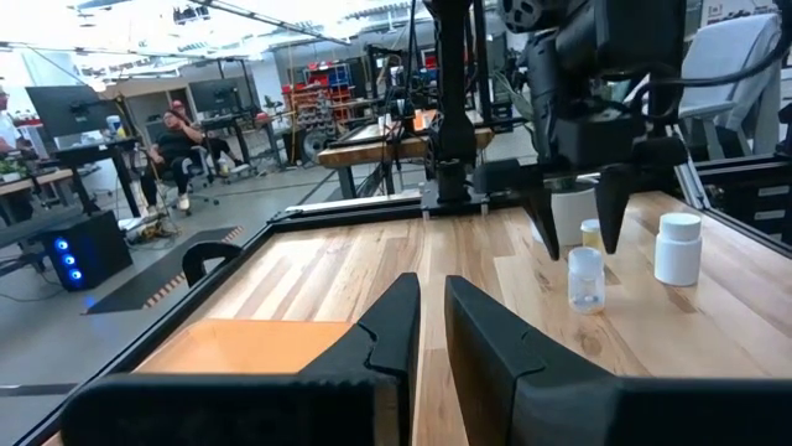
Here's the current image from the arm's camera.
Does the width of the small whitish pill bottle at (x=587, y=264) exceed 0.8 inches?
Answer: yes
Give the depth of the white cap at (x=681, y=224) relative to the camera.
Answer: about 16.0 inches
Estimate the camera's range to the small whitish pill bottle at (x=587, y=264).
Answer: about 15.7 inches
